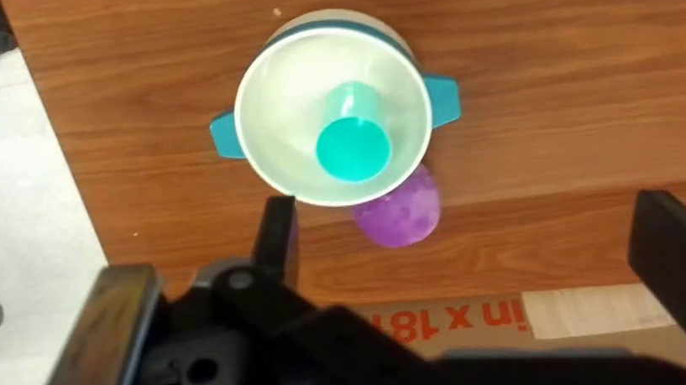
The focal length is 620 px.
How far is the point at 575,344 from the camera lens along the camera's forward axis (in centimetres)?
52.1

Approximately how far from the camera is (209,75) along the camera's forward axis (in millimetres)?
439

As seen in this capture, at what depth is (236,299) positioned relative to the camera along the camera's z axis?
110 mm

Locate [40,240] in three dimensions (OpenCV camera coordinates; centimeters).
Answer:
(-71.1, 11.0, 148.3)

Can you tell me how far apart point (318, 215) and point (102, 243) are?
185 mm

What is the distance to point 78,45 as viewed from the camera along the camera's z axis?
1.420 feet

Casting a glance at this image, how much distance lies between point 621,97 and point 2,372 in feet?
5.94

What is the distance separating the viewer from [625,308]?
51.3 cm

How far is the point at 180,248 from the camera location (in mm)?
526

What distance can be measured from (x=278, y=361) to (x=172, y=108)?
1.264ft

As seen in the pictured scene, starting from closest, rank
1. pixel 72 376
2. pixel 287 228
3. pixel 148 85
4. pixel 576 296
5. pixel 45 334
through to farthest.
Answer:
pixel 72 376 → pixel 287 228 → pixel 148 85 → pixel 576 296 → pixel 45 334

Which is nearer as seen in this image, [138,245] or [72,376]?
[72,376]

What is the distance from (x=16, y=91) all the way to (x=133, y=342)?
135.2 centimetres

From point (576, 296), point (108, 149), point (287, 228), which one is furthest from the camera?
point (576, 296)

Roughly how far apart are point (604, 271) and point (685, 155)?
0.387 ft

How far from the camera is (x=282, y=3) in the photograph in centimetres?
40.9

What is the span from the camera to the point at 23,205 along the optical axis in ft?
4.70

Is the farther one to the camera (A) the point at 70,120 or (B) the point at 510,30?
(A) the point at 70,120

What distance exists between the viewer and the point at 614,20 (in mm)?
400

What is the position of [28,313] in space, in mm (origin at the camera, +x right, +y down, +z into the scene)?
(-795, 304, 1610)

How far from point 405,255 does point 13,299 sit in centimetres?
140.0

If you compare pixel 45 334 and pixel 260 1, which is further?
pixel 45 334

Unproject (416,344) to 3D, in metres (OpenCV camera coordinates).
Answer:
(0.062, 0.127, 0.525)
